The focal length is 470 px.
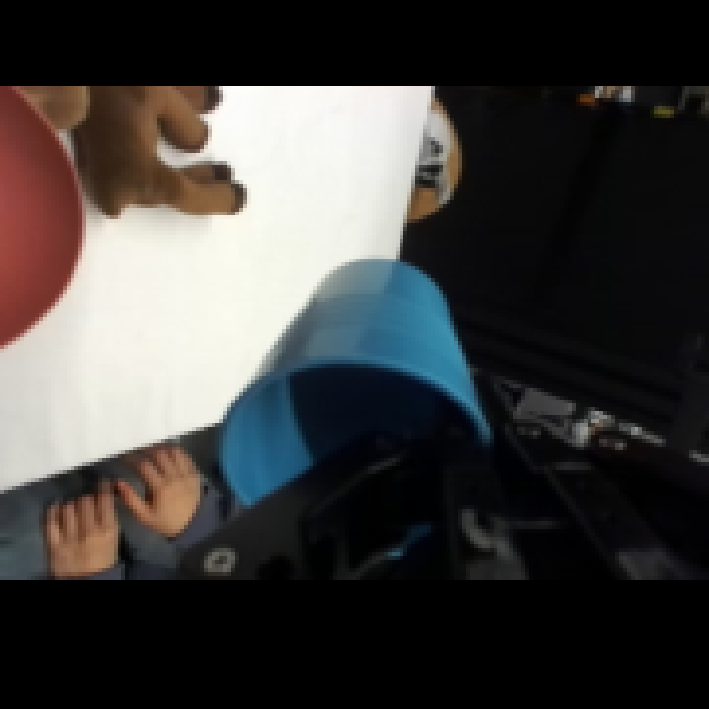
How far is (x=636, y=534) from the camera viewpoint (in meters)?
0.076

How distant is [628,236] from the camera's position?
107.4cm

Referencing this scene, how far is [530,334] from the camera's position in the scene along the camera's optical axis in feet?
3.391

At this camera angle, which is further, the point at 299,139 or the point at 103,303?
the point at 299,139

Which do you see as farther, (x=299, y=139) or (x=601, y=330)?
(x=601, y=330)

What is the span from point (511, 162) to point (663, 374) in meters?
0.663

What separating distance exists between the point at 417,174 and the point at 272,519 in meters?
0.784

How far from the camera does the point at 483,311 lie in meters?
1.115

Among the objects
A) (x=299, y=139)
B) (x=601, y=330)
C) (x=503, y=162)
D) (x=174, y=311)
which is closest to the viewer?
(x=174, y=311)

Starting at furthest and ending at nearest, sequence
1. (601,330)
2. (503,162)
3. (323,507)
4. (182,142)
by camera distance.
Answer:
(503,162) > (601,330) > (182,142) > (323,507)

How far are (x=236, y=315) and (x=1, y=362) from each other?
0.704 feet

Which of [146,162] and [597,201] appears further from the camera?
[597,201]

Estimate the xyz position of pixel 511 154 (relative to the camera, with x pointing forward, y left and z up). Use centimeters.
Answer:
(122.1, -41.8, 53.4)

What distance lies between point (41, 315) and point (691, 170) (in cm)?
132.9

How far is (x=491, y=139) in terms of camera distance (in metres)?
1.252

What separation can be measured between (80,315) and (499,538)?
40.0 cm

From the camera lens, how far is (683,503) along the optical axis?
96 mm

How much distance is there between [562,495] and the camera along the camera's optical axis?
8.6 cm

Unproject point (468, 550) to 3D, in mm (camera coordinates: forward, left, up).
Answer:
(74, -18, -31)

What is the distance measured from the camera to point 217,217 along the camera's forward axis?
463mm

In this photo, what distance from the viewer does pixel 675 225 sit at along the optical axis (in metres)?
1.049

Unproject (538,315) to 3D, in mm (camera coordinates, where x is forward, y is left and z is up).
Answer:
(1084, -433, 92)

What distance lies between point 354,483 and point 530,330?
40.37 inches
